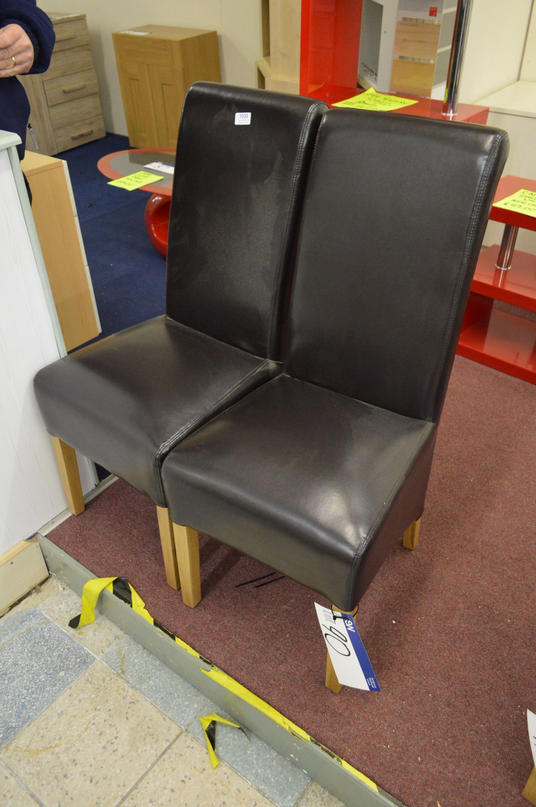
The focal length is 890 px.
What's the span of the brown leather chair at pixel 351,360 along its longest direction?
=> 1.11 m
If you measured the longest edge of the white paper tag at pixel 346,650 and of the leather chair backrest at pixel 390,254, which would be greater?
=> The leather chair backrest
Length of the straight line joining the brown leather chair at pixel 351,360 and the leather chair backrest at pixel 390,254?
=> 0.24 m
